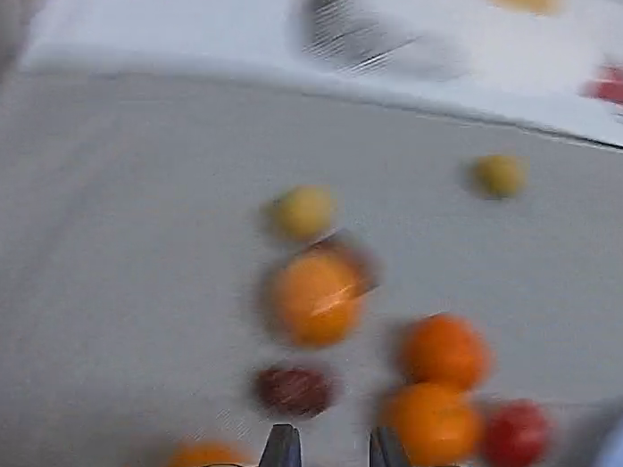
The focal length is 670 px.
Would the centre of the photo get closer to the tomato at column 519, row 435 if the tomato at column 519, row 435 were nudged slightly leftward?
Yes.

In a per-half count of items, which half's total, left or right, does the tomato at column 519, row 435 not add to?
Left.

